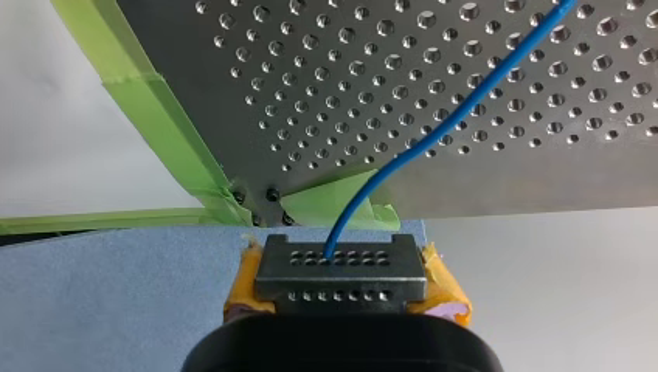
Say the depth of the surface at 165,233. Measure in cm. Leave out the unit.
44.6
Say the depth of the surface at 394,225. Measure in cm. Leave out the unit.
36.0
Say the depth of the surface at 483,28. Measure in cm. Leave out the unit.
23.0
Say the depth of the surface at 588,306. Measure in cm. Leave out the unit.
45.9
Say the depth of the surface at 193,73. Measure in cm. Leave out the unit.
28.0
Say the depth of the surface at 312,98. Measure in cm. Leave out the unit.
28.0
